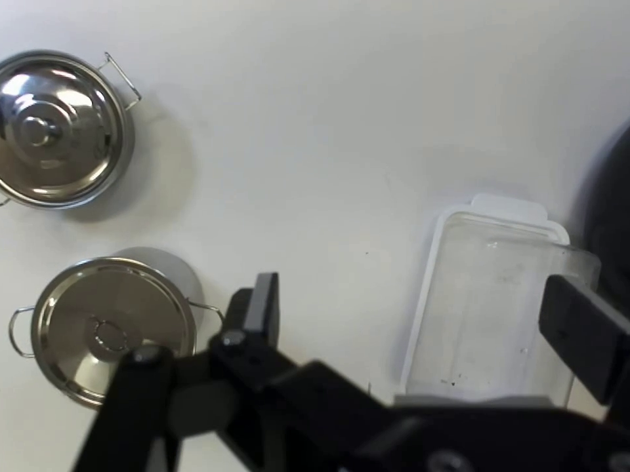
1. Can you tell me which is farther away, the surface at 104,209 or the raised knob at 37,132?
the surface at 104,209
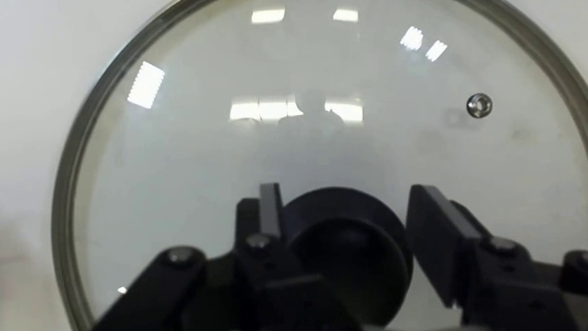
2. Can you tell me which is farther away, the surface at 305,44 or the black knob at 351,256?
the surface at 305,44
